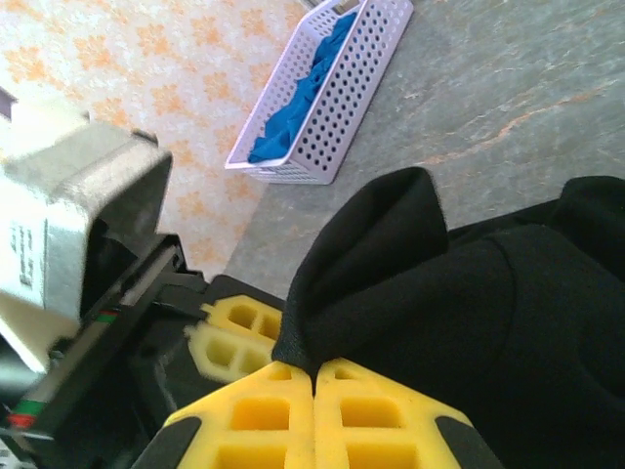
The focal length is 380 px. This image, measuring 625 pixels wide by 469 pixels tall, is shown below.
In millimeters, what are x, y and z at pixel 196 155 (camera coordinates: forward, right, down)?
(697, -219, -138)

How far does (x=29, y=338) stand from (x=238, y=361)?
70 mm

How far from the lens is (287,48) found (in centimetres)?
72.5

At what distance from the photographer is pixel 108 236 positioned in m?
0.109

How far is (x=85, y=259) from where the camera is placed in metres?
0.098

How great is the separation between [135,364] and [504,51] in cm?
43.5

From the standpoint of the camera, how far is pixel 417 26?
1.802 feet

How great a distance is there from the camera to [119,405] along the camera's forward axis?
124mm

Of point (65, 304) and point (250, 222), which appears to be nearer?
point (65, 304)

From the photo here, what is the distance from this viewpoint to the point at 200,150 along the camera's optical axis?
0.700 metres

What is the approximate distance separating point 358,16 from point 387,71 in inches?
3.39

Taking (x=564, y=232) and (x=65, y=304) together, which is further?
(x=564, y=232)

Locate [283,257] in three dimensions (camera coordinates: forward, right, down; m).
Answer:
(0.555, -0.048, 0.038)

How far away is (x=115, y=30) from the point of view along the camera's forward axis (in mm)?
603

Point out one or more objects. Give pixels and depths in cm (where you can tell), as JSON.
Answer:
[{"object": "purple plastic basket", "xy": [342, 117], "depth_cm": 52.7}, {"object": "blue cloth", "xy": [303, 93]}]

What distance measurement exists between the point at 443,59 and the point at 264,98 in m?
0.356

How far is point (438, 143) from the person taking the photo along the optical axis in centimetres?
40.7

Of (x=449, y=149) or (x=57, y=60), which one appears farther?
(x=57, y=60)
